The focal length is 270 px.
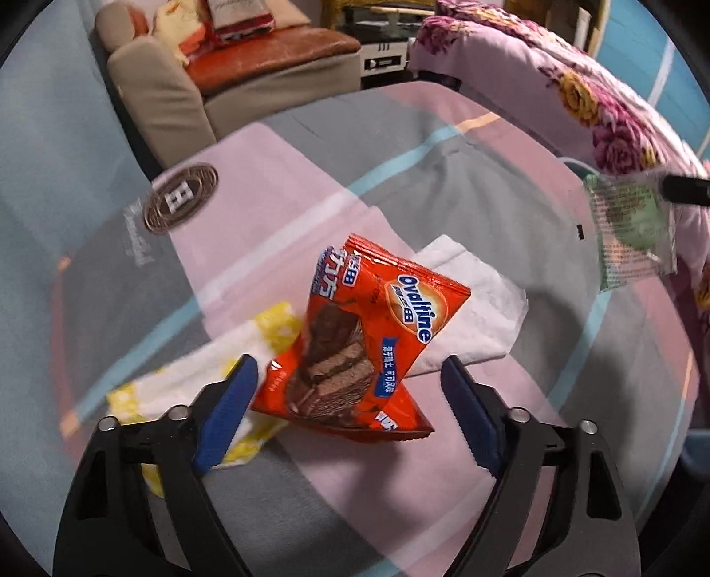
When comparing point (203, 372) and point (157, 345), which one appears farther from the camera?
point (157, 345)

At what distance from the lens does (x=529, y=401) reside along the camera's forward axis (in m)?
0.126

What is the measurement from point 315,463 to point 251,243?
14.3 cm

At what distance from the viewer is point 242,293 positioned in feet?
0.529

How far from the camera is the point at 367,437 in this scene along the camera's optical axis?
0.339ft

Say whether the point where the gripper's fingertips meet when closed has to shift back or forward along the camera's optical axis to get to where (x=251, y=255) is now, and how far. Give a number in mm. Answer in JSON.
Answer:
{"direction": "forward", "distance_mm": 43}

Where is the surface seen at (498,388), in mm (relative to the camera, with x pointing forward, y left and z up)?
(132, -87, -57)

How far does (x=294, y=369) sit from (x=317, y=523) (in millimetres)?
90

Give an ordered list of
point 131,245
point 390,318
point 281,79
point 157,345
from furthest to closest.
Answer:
point 281,79 > point 131,245 > point 157,345 > point 390,318

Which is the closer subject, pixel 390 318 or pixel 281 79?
pixel 390 318

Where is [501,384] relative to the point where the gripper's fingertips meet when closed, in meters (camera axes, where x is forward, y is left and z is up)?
(0.002, -0.089, -0.020)

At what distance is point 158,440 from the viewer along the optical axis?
54mm

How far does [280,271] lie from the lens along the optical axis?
0.547ft

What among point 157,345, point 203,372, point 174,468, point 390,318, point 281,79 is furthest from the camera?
point 281,79

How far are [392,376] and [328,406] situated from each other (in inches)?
1.08

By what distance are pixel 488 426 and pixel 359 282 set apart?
70mm

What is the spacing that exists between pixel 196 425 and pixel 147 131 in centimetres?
97.2

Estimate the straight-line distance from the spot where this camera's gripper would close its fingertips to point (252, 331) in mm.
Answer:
52

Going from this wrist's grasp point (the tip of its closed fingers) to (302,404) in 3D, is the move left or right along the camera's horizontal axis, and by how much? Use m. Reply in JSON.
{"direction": "left", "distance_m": 0.018}

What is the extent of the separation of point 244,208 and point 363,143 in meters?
0.120

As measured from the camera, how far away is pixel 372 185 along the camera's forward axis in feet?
0.643

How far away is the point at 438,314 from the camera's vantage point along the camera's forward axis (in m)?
0.104

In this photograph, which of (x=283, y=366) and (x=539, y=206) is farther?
(x=539, y=206)

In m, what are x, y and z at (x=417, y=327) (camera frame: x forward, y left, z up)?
(0.100, -0.026, -0.014)

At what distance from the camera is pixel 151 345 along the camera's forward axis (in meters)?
0.146

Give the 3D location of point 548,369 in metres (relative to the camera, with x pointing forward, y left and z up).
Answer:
(0.133, -0.127, -0.051)

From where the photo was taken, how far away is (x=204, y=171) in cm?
21.7
